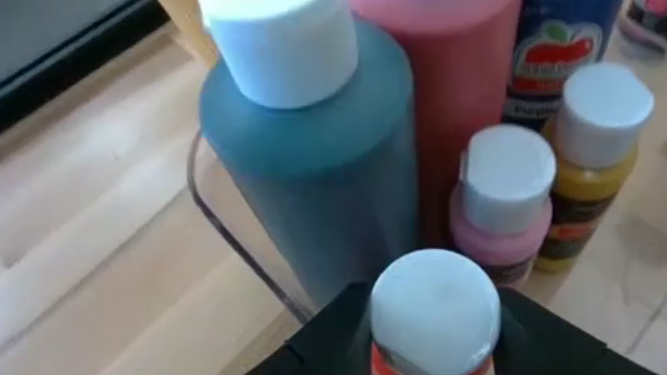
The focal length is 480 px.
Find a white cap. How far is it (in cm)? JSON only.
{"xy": [435, 326], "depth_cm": 9.4}
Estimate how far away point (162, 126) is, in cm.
29.4
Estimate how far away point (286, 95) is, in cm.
9.3
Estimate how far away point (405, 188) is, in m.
0.123
